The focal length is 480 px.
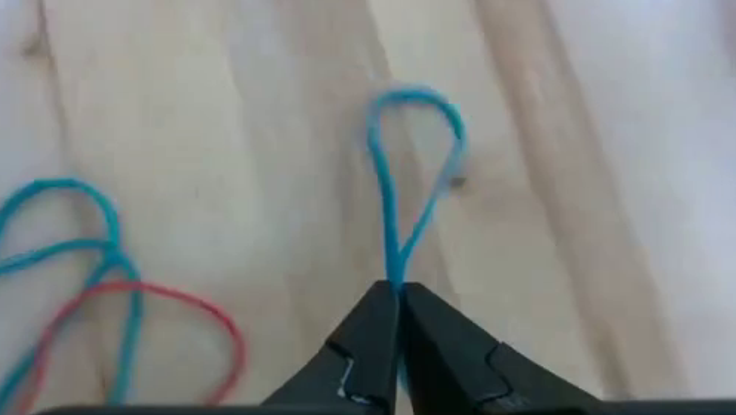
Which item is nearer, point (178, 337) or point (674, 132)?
point (178, 337)

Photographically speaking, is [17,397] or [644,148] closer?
[17,397]

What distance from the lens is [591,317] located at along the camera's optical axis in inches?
5.31

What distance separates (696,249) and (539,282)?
0.166 feet

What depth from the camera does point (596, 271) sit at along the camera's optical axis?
137 mm

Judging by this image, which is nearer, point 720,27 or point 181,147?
point 181,147

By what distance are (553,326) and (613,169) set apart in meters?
0.050

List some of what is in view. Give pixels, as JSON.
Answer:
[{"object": "thin blue rubber band", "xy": [409, 154]}]

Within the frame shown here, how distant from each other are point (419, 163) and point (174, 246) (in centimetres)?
6.9

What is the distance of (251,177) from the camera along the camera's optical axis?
0.129m

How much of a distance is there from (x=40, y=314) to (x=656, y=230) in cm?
16.9

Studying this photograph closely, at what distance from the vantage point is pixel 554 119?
143mm

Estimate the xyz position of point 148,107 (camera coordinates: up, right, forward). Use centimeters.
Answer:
(2.6, -5.8, 12.8)

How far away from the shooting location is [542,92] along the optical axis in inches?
5.64

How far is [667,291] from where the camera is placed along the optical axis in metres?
0.139

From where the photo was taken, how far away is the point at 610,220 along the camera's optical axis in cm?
14.0

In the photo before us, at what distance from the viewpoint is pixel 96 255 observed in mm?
120

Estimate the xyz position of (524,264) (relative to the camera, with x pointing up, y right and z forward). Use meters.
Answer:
(-0.016, 0.044, 0.135)
